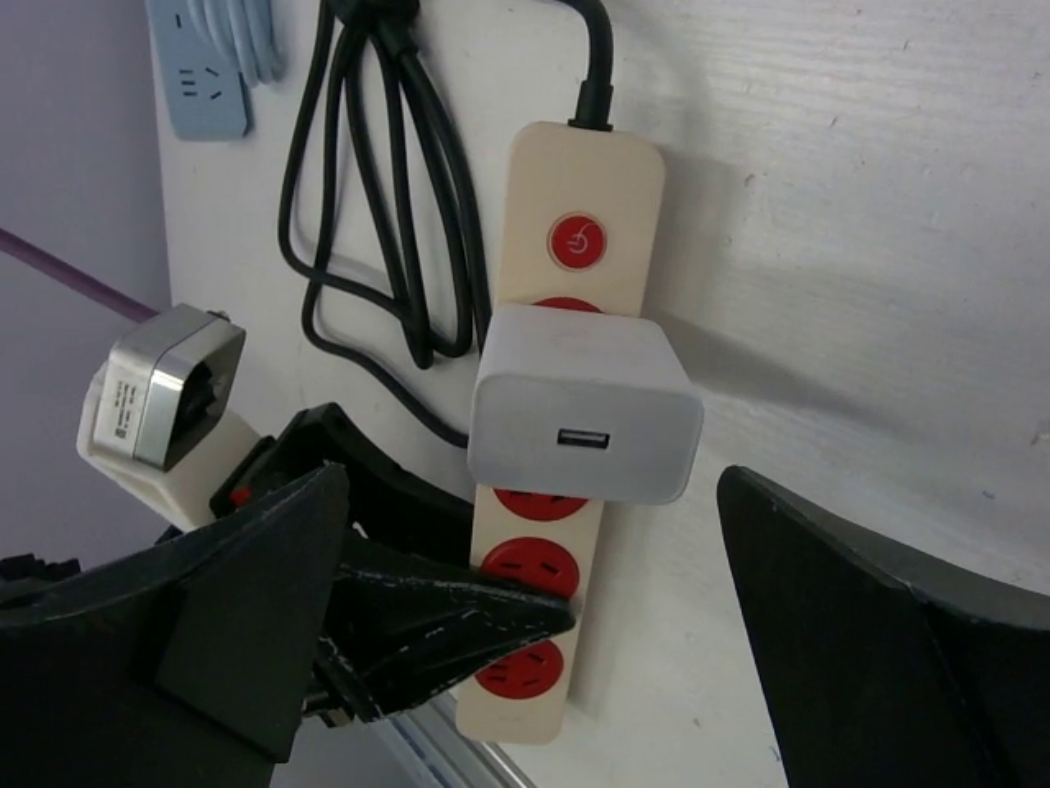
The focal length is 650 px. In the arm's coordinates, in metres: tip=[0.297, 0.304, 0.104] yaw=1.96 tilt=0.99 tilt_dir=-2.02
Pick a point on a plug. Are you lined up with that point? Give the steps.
Plug: pixel (586, 411)
Spot straight below the gripper: (532, 481)
Offset right in the picture ~ 0.013 m
Offset up in the picture ~ 0.018 m
Picture right, in the arm's axes = (cos(yaw), sin(yaw)) = (cos(1.96), sin(1.96)) = (-0.379, 0.925)
Picture up, in the arm's axes = (-sin(yaw), cos(yaw)) = (-0.925, -0.379)
Move = offset right * picture right + offset up * picture up = 0.013 * (-0.379, 0.925) + 0.018 * (-0.925, -0.379) = (-0.022, 0.005) m
New position = tip + move = (0.297, 0.304) + (-0.022, 0.005) = (0.275, 0.309) m
Length of the move = sqrt((-0.022)**2 + 0.005**2) = 0.023 m
Lined up (within 0.02 m)? 0.023 >= 0.02, so no
